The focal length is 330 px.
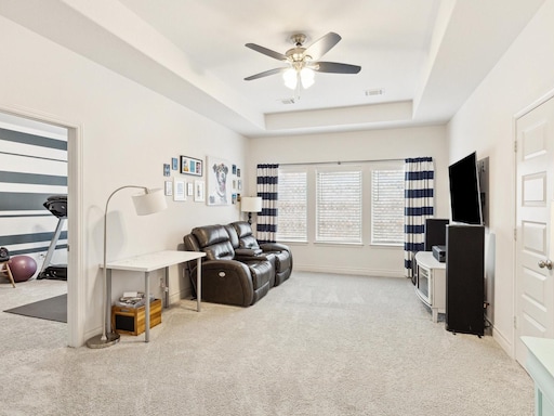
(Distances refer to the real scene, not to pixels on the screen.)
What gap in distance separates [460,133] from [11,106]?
511 centimetres

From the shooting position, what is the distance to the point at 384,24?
10.4ft

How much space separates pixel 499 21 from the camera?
8.29ft

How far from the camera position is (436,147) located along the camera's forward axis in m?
5.84

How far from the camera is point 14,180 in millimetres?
5817

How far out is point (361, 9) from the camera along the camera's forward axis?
2.93 m

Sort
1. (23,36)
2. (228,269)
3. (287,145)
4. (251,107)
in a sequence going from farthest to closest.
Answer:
(287,145)
(251,107)
(228,269)
(23,36)

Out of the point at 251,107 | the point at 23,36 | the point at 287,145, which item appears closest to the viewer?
the point at 23,36

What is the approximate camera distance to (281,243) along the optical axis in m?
6.80

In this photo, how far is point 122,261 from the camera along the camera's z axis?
11.5 ft

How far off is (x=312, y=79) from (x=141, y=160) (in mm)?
2144

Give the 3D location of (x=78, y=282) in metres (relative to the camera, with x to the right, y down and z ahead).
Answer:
(-1.86, 0.70, 3.11)

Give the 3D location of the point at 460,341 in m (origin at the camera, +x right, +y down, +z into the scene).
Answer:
(1.77, 1.29, 3.22)

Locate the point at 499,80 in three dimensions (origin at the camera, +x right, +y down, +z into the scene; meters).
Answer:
(2.11, -1.21, 3.21)

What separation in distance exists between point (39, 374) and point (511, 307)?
155 inches

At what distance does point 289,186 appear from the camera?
6.77m

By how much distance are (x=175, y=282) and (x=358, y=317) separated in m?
2.47

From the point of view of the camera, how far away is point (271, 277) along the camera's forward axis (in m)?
4.99

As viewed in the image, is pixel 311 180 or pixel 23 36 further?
pixel 311 180

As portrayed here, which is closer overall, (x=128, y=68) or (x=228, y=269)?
(x=128, y=68)

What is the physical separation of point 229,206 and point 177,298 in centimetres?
210

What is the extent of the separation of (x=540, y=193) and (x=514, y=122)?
2.61ft
